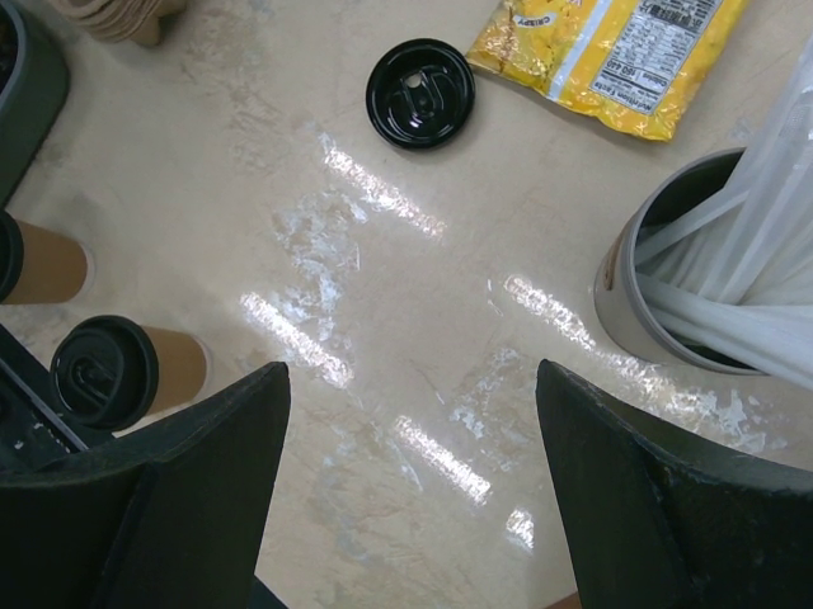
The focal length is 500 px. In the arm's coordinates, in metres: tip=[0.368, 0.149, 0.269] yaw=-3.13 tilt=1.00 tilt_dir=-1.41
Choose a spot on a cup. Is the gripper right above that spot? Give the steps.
Cup: at (120, 371)
Going straight down, the gripper lands at: (488, 369)
Error right in the picture ≈ -0.250 m
Error up in the picture ≈ -0.002 m
Picture right, in the arm's axes = (cos(yaw), sin(yaw)) = (cos(-3.13), sin(-3.13)) = (-1.000, -0.012)
Picture up, in the arm's axes = (-sin(yaw), cos(yaw)) = (0.012, -1.000)
Move = error right × picture right + error up × picture up = -0.250 × (-1.000, -0.012) + (-0.002) × (0.012, -1.000) = (0.250, 0.005) m
Goal = tip + move = (0.368, 0.149) + (0.250, 0.005) = (0.618, 0.154) m
Distance to move = √(0.250² + 0.005²) = 0.250 m
Lined up (within 0.02 m)? 0.250 ≥ 0.02, so no
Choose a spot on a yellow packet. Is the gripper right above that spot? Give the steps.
Yellow packet: at (623, 62)
Going straight down, the gripper lands at: (488, 369)
Error right in the picture ≈ 0.106 m
Error up in the picture ≈ 0.224 m
Picture right, in the arm's axes = (cos(yaw), sin(yaw)) = (cos(-3.13), sin(-3.13)) = (-1.000, -0.012)
Picture up, in the arm's axes = (-sin(yaw), cos(yaw)) = (0.012, -1.000)
Move = error right × picture right + error up × picture up = 0.106 × (-1.000, -0.012) + 0.224 × (0.012, -1.000) = (-0.103, -0.225) m
Goal = tip + move = (0.368, 0.149) + (-0.103, -0.225) = (0.265, -0.076) m
Distance to move = √((-0.103)² + (-0.225)²) = 0.247 m
Lined up (within 0.02 m)? 0.247 ≥ 0.02, so no
